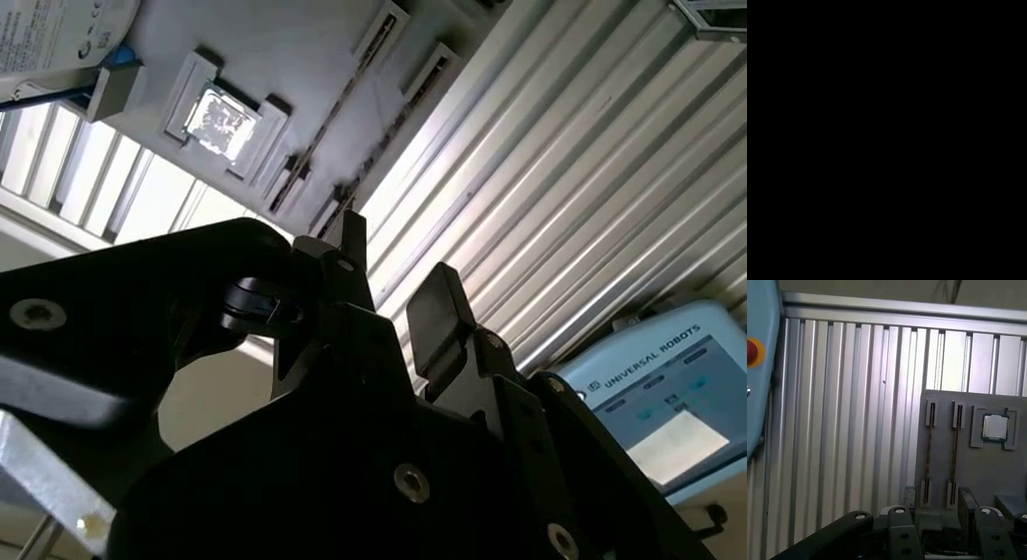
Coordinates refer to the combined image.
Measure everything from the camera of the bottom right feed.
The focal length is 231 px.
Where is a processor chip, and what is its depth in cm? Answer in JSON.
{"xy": [994, 427], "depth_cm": 31.3}
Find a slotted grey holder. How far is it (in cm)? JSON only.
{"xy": [985, 478], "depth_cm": 32.7}
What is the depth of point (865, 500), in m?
0.334
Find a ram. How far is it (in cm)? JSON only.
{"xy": [955, 455], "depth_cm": 32.2}
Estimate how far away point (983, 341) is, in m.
0.327
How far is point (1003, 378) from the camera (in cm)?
32.8
